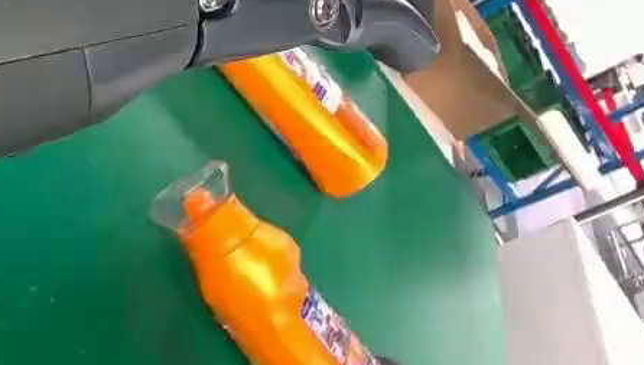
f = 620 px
From where the picture was taken, pixel (263, 244) is about 15.0 in away.
Measured from the camera, pixel (442, 22) is 38.2 in away.
The distance from the camera to pixel (288, 352) is 14.8 in.
The estimated depth of pixel (12, 169) from the camera is 13.3 in.
From the lens, pixel (233, 230) is about 14.9 in away.
The distance separating pixel (442, 22) and pixel (233, 232) is roughly 27.5 in.
The estimated depth of pixel (233, 232) from the camera is 14.9 in.
